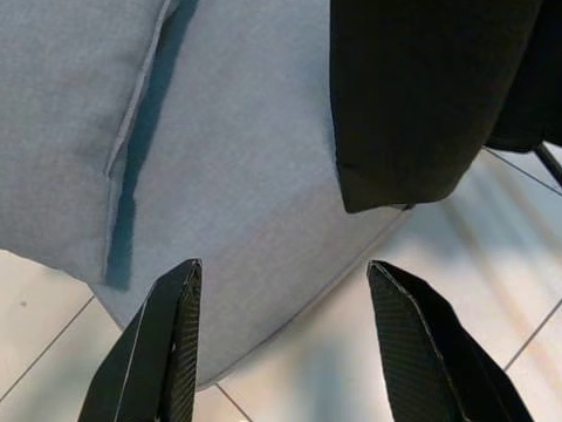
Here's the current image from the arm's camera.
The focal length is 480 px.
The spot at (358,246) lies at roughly 41.6cm from the camera.
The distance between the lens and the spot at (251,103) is 40.7cm.
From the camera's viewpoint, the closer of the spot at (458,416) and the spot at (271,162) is the spot at (458,416).
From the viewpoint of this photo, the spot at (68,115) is 37.1cm away.
